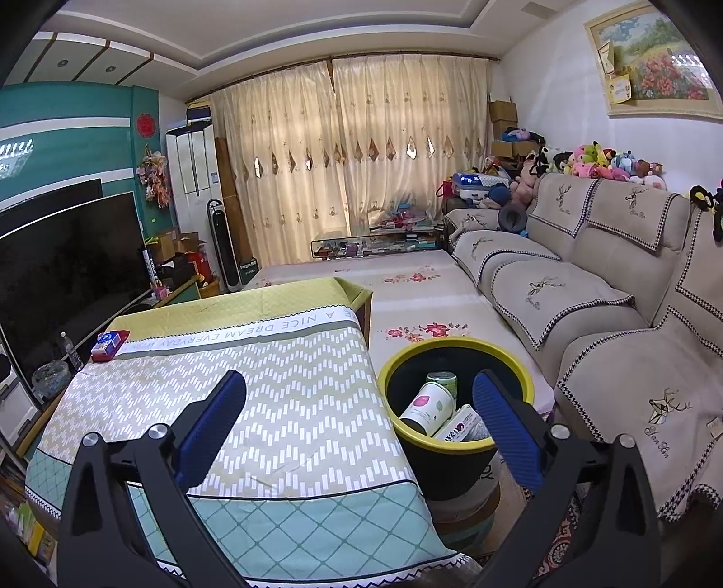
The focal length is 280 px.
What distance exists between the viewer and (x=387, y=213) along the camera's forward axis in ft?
9.449

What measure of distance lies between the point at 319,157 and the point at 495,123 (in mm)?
1918

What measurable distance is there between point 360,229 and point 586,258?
2247 mm

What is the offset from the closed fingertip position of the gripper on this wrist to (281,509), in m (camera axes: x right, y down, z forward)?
(-0.069, 0.150, 0.056)

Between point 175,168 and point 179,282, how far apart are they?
1.172m

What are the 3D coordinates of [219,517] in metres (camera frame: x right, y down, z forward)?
(-0.127, 0.201, 0.169)

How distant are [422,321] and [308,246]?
1.923 m

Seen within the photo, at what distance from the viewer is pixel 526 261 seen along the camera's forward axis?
128.8 cm

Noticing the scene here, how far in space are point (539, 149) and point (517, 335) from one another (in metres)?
1.768

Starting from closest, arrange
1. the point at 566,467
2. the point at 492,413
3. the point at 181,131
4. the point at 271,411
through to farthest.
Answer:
the point at 566,467 < the point at 492,413 < the point at 271,411 < the point at 181,131

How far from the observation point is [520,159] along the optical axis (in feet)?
6.377

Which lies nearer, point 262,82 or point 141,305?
point 141,305

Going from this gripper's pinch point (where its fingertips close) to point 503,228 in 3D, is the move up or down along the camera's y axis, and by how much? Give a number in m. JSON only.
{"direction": "up", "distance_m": 0.565}

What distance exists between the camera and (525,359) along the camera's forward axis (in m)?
1.014

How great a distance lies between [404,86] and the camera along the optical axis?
87.48 inches

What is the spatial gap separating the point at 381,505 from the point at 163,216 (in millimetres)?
2955

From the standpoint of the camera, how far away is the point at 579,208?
49.27 inches

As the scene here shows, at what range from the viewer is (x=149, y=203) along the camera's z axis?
1950 millimetres

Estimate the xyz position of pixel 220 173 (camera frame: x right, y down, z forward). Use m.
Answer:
(-1.452, -1.297, 2.452)

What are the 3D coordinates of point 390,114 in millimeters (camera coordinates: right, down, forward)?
(320, -1855, 2390)

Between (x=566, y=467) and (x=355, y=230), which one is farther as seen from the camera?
(x=355, y=230)

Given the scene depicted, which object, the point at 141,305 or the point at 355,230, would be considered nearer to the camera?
the point at 141,305

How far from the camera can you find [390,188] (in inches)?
109.31

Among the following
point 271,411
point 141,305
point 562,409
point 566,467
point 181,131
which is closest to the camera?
point 566,467

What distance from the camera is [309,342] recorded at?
425 mm

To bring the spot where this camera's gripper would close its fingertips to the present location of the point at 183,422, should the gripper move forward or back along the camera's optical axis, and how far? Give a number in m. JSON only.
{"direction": "back", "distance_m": 0.061}

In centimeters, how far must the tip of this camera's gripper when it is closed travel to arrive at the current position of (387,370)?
29.8
